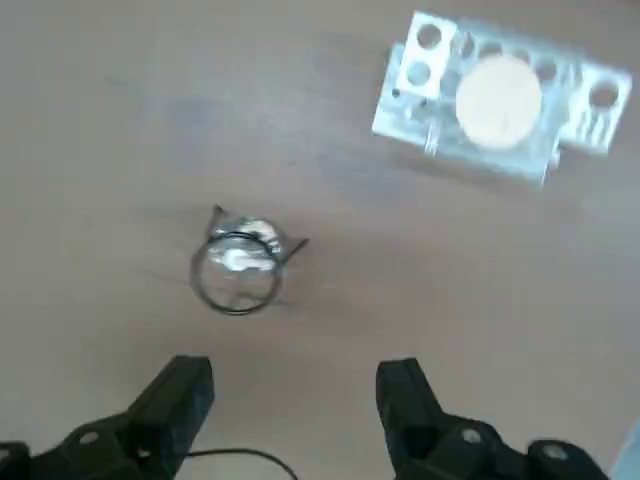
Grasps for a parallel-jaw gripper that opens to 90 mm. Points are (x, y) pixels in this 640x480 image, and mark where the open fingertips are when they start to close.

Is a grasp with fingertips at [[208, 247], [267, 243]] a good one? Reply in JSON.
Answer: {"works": false, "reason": "too_narrow"}

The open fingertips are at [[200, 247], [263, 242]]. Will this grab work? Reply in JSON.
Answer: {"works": false, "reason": "finger_hits_object"}

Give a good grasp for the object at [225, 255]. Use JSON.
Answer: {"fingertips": [[235, 215], [240, 273]]}

